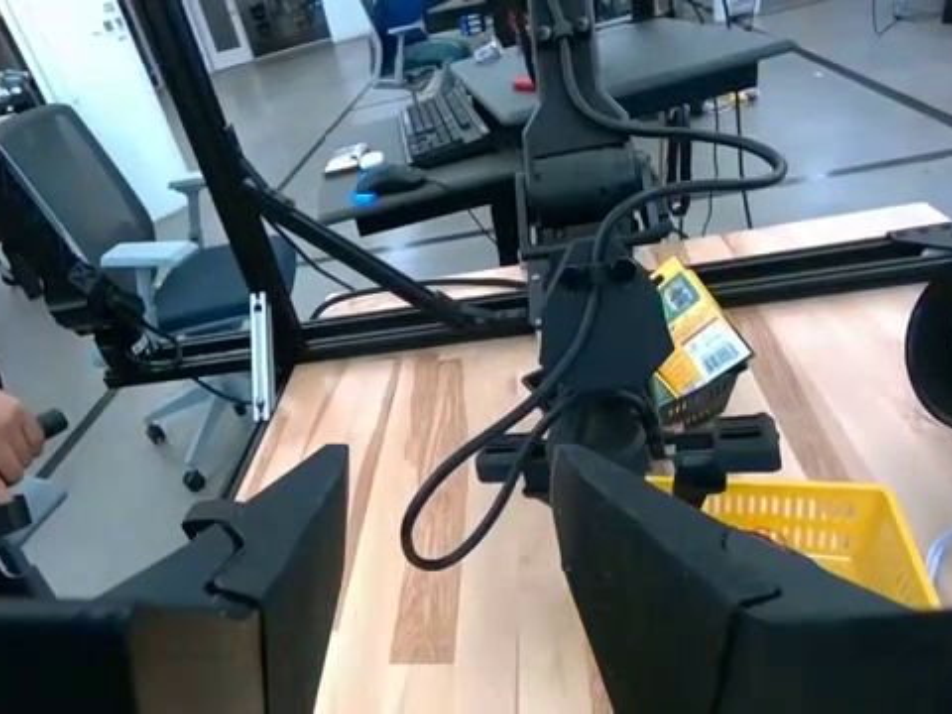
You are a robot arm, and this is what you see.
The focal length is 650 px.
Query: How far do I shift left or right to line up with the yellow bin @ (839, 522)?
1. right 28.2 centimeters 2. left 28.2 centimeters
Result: 1. right 28.2 centimeters
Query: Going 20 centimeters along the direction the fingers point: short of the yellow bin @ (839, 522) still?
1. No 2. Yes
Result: 2. Yes
